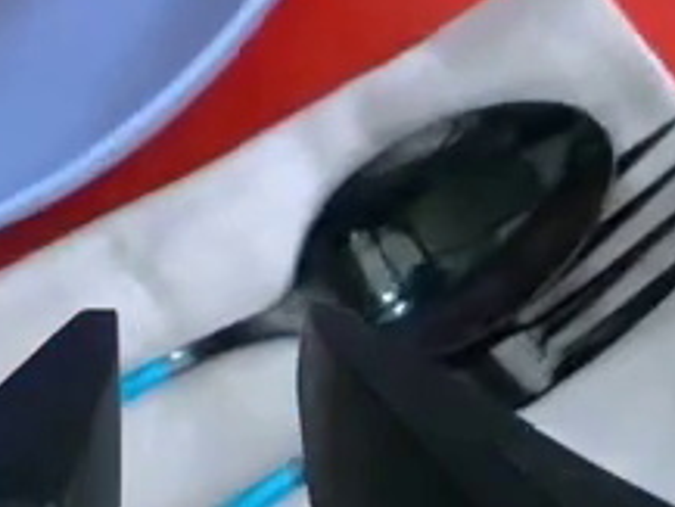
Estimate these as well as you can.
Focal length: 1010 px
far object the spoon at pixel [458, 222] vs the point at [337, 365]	the spoon at pixel [458, 222]
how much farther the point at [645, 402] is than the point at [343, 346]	10.2 cm
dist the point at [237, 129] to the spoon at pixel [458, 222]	5.7 cm
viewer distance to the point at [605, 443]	19.7 cm
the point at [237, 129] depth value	23.1 cm
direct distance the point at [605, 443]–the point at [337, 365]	11.8 cm
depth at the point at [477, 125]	20.6 cm
